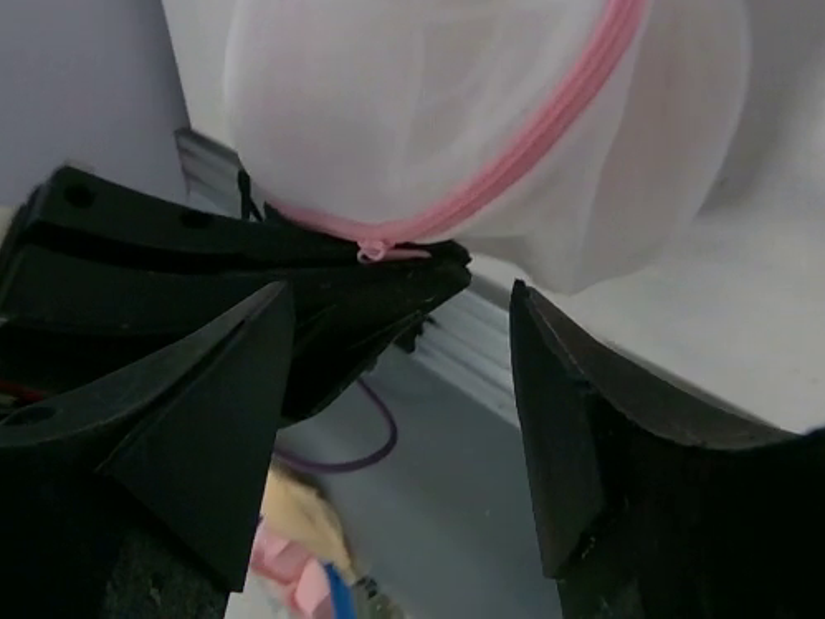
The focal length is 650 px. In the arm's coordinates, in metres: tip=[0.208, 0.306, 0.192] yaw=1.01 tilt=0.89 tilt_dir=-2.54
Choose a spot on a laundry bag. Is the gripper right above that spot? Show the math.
Laundry bag: at (462, 40)
Where the gripper would land: (762, 103)
Gap right in the picture ≈ -0.031 m
Gap up in the picture ≈ 0.043 m
Picture right, in the arm's axes = (cos(yaw), sin(yaw)) = (cos(1.01), sin(1.01)) = (0.532, 0.847)
Picture up, in the arm's axes = (-sin(yaw), cos(yaw)) = (-0.847, 0.532)
Move = gap right * picture right + gap up * picture up = -0.031 * (0.532, 0.847) + 0.043 * (-0.847, 0.532) = (-0.053, -0.003) m
Goal = tip + move = (0.208, 0.306) + (-0.053, -0.003) = (0.155, 0.303) m
Distance to move = sqrt((-0.053)^2 + (-0.003)^2) = 0.053 m
Lined up (within 0.02 m)? 0.053 >= 0.02, so no
